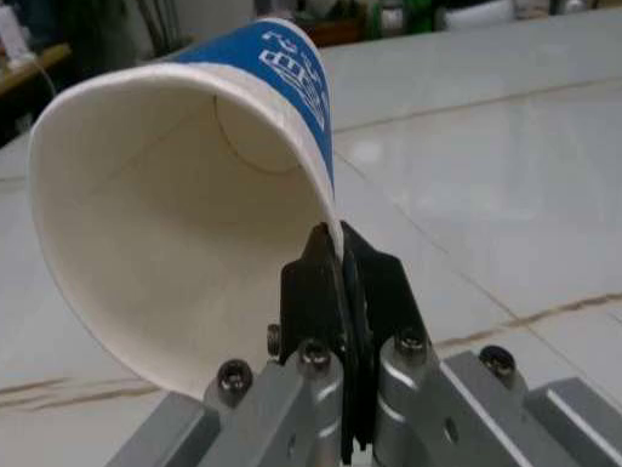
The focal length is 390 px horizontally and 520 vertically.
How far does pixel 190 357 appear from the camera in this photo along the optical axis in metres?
0.168

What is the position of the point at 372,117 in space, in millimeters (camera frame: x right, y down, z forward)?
(81, -117, 530)

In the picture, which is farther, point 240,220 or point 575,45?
point 575,45

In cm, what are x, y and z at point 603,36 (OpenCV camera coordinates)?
(39.6, -20.0, 55.1)

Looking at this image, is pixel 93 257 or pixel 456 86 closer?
pixel 93 257

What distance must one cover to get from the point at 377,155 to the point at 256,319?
1.018ft

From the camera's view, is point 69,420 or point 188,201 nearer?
point 188,201

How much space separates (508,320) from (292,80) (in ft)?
0.664

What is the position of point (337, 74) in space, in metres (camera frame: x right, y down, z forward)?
(0.043, -0.202, 0.669)

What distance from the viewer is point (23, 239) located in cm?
49.5

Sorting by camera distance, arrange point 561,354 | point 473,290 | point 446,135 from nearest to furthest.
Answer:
point 561,354 → point 473,290 → point 446,135

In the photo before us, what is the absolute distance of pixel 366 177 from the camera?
16.80 inches

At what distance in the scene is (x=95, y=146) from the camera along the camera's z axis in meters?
0.136

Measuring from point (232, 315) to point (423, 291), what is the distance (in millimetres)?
170

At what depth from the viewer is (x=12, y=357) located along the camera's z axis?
0.341 meters

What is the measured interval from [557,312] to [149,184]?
259mm

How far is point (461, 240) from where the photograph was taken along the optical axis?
33.1cm

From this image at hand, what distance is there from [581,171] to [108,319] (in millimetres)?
392

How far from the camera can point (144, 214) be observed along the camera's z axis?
16.7cm

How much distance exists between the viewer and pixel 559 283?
11.09 inches

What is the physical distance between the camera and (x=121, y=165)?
150 millimetres

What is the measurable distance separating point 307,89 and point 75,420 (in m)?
0.258

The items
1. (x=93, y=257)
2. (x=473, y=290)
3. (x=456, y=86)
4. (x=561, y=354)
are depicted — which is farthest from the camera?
(x=456, y=86)
